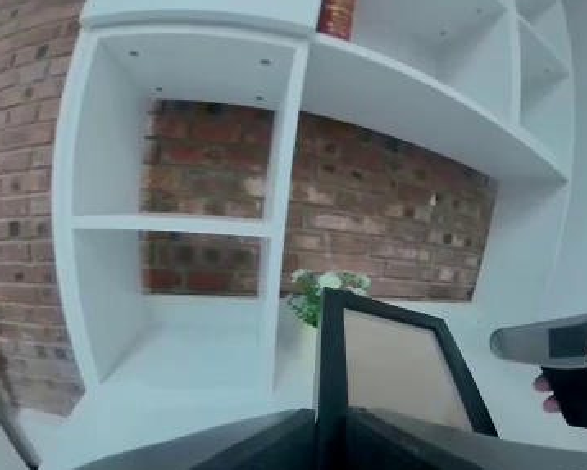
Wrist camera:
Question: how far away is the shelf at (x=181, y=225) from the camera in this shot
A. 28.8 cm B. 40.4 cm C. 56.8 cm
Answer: A

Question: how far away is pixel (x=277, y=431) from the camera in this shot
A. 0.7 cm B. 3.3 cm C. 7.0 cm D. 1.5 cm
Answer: C

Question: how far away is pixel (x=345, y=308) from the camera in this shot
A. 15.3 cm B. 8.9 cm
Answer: A

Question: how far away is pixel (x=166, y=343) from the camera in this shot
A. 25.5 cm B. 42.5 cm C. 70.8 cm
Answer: B

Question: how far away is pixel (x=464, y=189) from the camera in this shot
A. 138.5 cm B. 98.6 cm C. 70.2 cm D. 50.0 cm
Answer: C

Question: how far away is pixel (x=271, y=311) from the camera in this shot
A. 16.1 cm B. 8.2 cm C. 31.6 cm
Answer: C

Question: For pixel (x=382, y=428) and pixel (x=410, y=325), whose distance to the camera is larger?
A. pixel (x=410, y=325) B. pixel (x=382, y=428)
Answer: A

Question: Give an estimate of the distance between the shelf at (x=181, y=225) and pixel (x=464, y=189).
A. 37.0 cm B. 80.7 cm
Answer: B

